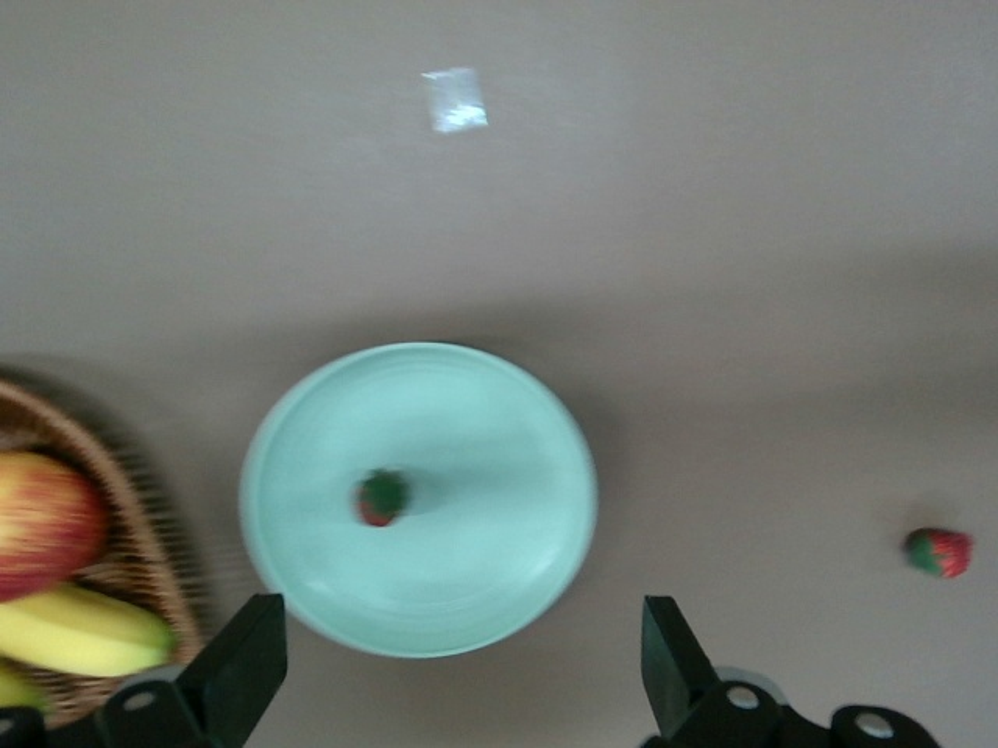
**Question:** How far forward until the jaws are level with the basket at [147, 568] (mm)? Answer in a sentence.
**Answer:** The forward offset of the basket at [147, 568] from the gripper's fingertips along the gripper's axis is 177 mm.

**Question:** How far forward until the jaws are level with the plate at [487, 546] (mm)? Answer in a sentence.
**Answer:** The forward offset of the plate at [487, 546] from the gripper's fingertips along the gripper's axis is 207 mm.

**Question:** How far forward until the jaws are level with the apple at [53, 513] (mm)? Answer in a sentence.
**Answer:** The forward offset of the apple at [53, 513] from the gripper's fingertips along the gripper's axis is 128 mm.

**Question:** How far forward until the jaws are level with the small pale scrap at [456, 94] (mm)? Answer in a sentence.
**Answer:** The forward offset of the small pale scrap at [456, 94] from the gripper's fingertips along the gripper's axis is 170 mm.

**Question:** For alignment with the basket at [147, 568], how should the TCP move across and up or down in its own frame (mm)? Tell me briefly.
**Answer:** The gripper should go 196 mm left and 62 mm down.

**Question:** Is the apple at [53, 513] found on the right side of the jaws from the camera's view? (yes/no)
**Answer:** no

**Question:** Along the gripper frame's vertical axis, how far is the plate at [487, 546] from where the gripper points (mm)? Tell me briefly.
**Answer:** Shift 59 mm down.

